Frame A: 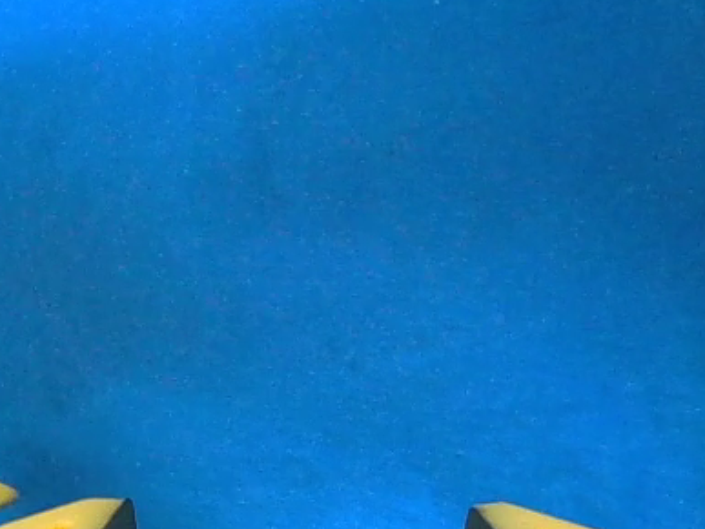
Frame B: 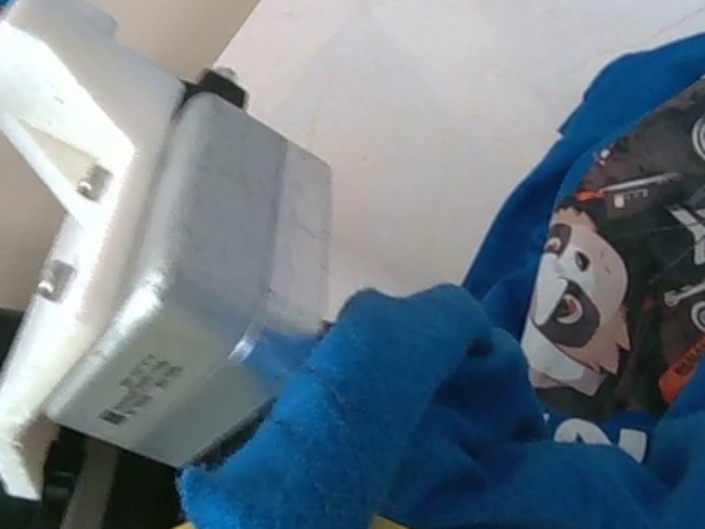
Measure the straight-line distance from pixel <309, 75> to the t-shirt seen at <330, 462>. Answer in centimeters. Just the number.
51.1
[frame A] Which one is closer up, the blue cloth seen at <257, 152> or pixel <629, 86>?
pixel <629, 86>
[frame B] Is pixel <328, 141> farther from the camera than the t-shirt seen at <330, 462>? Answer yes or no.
Yes
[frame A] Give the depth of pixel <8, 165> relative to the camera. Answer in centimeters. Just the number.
23.0
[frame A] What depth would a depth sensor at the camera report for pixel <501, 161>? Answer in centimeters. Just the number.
16.2
